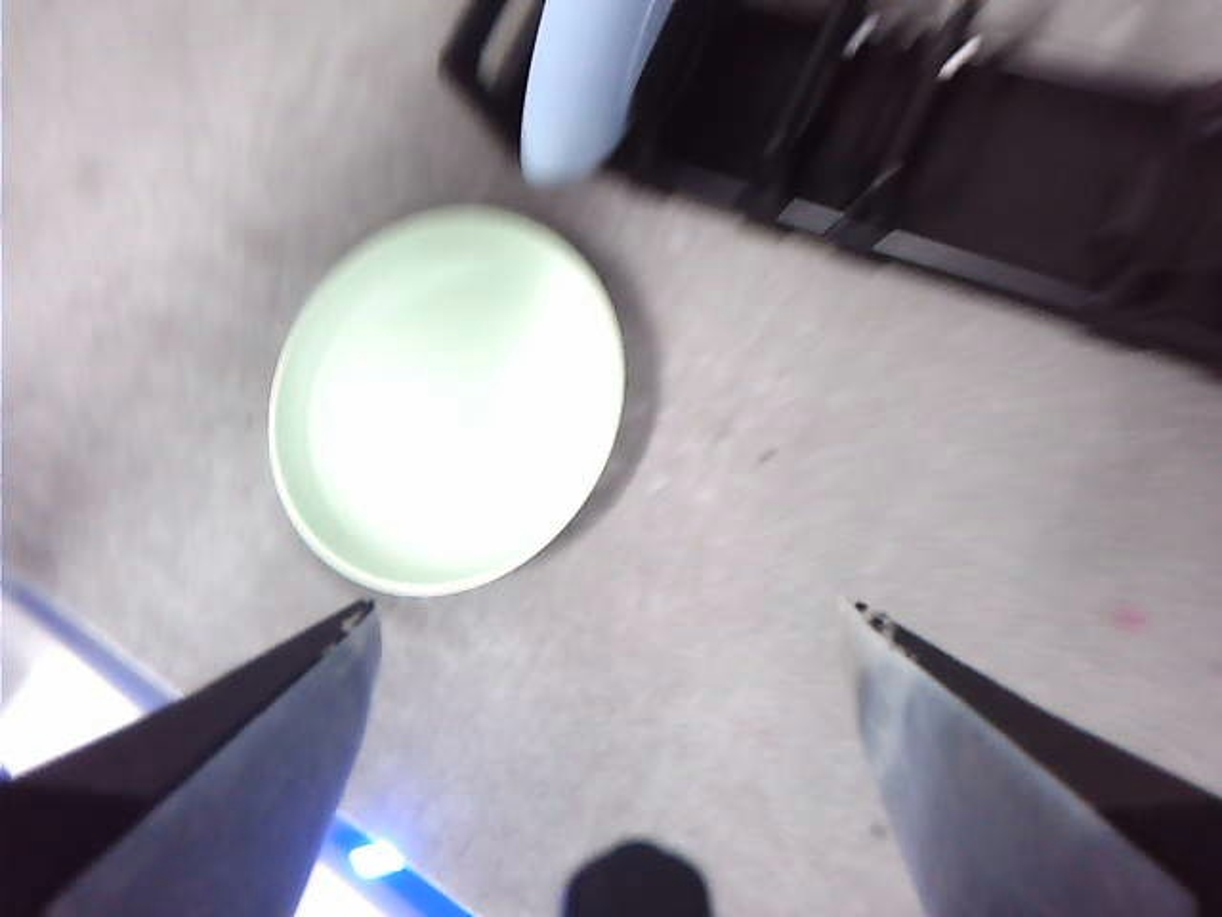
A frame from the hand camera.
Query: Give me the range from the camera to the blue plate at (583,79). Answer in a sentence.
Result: That's 30.8cm.
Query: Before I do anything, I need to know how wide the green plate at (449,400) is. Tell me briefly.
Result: Just about 20.2cm.
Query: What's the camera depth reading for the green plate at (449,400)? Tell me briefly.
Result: Somewhere near 45.9cm.
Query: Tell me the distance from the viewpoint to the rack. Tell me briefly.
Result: Depth: 39.7cm.
